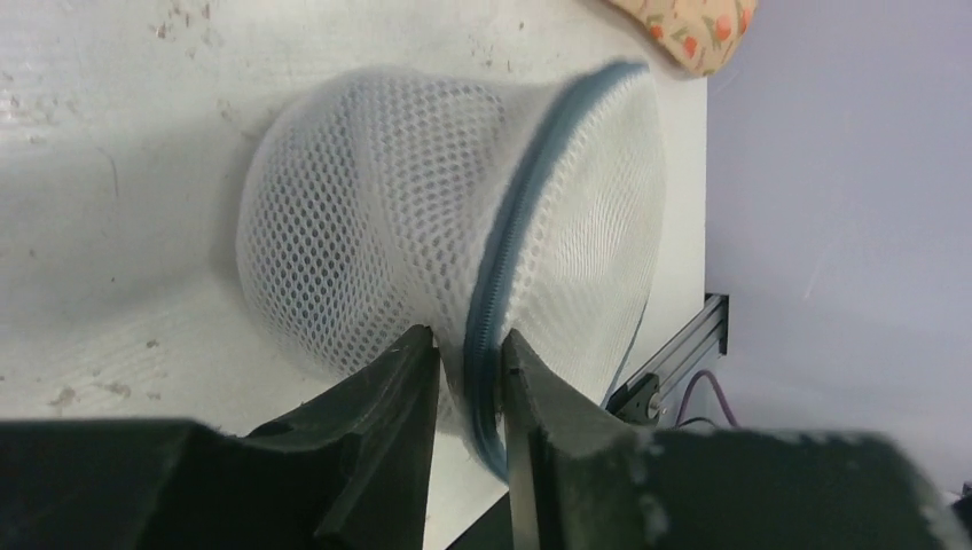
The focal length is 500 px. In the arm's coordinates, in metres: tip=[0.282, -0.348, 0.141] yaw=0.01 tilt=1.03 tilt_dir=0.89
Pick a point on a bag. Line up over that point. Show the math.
Bag: pixel (454, 197)
Where the gripper would land: (278, 285)
Gap right in the image ≈ -0.008 m (measured in the arm's xy plane; from this camera angle, the point appears right of the landing spot)
Gap up in the image ≈ 0.042 m
Image right, in the arm's axes = (cos(yaw), sin(yaw)) = (cos(0.01), sin(0.01)) = (1.000, 0.010)
Image up, in the arm's axes = (-sin(yaw), cos(yaw)) = (-0.010, 1.000)
Move = gap right × image right + gap up × image up = -0.008 × (1.000, 0.010) + 0.042 × (-0.010, 1.000) = (-0.008, 0.042) m
Goal = tip + move = (0.282, -0.348) + (-0.008, 0.042) = (0.274, -0.306) m
Distance to move = √((-0.008)² + 0.042²) = 0.043 m
Lined up before moving (within 0.02 m)? 0.043 ≥ 0.02, so no
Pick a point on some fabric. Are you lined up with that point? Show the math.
Fabric: pixel (697, 28)
Where the gripper would land: (278, 285)
Gap right in the image ≈ 0.358 m
Gap up in the image ≈ 0.191 m
Image right, in the arm's axes = (cos(yaw), sin(yaw)) = (cos(0.01), sin(0.01)) = (1.000, 0.010)
Image up, in the arm's axes = (-sin(yaw), cos(yaw)) = (-0.010, 1.000)
Move = gap right × image right + gap up × image up = 0.358 × (1.000, 0.010) + 0.191 × (-0.010, 1.000) = (0.356, 0.195) m
Goal = tip + move = (0.282, -0.348) + (0.356, 0.195) = (0.638, -0.153) m
Distance to move = √(0.356² + 0.195²) = 0.406 m
Lined up (within 0.02 m)? 0.406 ≥ 0.02, so no
